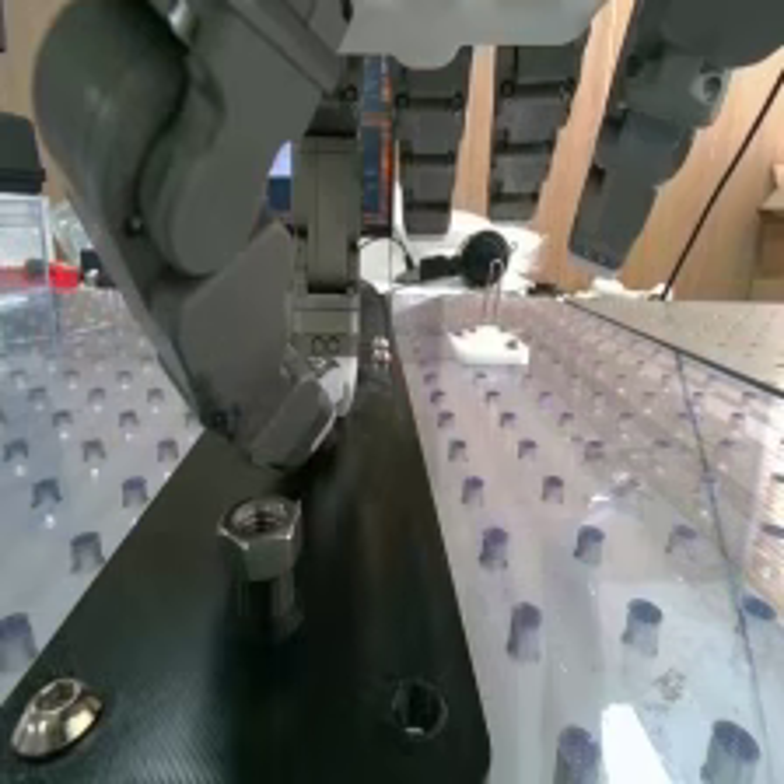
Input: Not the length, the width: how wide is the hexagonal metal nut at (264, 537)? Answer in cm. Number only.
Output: 1.2
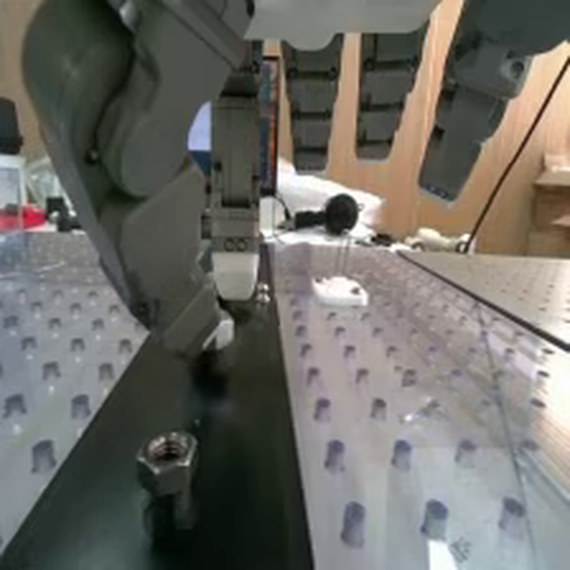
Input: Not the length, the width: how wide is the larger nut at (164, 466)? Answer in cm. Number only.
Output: 1.3
